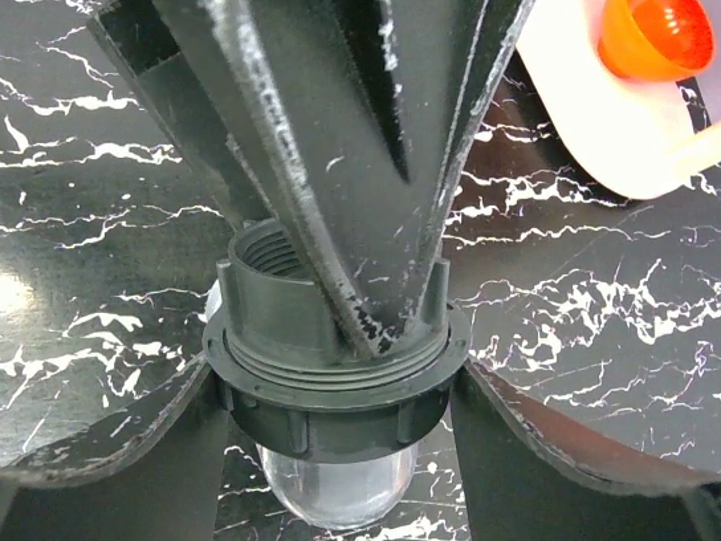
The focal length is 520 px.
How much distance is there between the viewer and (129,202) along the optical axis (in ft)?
1.014

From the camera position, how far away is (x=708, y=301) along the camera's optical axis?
504 mm

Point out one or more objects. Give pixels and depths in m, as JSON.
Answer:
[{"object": "orange bowl", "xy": [656, 20], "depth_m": 0.482}, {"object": "dark collar", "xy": [320, 410], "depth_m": 0.106}]

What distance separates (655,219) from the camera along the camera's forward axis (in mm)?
508

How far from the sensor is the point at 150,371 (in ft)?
0.937

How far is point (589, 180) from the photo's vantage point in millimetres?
484

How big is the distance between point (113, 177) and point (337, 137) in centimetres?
27.6

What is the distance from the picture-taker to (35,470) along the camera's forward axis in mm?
69

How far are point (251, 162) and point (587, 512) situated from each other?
0.204 feet

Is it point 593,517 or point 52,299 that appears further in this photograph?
point 52,299

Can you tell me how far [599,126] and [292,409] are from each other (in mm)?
458

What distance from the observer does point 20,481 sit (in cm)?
6.0

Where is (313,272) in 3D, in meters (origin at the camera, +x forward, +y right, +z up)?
(0.090, -0.008, 0.000)

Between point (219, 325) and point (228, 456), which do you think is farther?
point (228, 456)

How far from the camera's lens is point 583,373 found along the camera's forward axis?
413 millimetres

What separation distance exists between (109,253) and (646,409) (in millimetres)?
425

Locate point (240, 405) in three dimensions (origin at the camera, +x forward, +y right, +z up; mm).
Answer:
(119, -28, -31)

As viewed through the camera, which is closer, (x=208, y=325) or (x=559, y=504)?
(x=559, y=504)
